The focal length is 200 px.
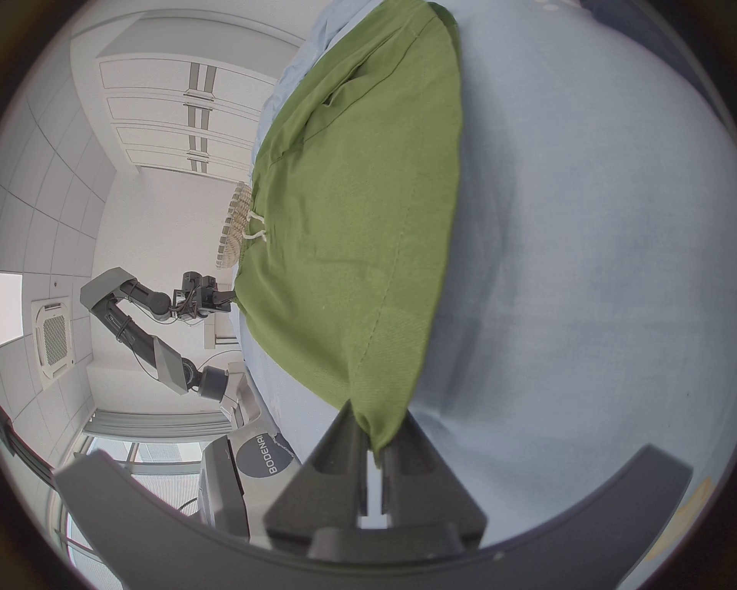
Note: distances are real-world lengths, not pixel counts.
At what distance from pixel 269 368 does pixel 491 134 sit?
12.23 inches

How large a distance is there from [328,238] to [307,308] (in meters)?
0.06

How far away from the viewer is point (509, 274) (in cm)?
5.4

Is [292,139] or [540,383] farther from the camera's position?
[292,139]

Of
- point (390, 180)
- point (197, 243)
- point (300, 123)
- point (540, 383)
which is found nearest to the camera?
point (540, 383)

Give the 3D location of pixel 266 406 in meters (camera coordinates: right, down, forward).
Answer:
(-0.177, 0.194, 0.299)

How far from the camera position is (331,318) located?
12.7 cm

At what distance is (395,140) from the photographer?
8.9cm

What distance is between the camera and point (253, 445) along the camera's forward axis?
0.20m

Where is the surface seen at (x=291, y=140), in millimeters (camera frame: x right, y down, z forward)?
(-90, -185, 192)

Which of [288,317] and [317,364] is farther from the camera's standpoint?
[288,317]

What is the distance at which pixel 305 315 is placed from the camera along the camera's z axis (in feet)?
0.50

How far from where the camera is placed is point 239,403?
354mm

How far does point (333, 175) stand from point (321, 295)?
9.0 cm

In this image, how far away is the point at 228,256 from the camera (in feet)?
1.57

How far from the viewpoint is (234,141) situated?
127.7cm

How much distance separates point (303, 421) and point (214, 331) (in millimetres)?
3528

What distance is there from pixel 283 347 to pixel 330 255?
8.5 cm

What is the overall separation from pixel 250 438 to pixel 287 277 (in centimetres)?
23.4

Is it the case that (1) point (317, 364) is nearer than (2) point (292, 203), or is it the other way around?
(1) point (317, 364)

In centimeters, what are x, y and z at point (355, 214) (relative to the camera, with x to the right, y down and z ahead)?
(-0.7, -4.9, 11.5)

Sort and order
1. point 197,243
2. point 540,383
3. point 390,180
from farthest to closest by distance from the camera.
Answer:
point 197,243
point 390,180
point 540,383

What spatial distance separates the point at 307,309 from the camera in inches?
5.97
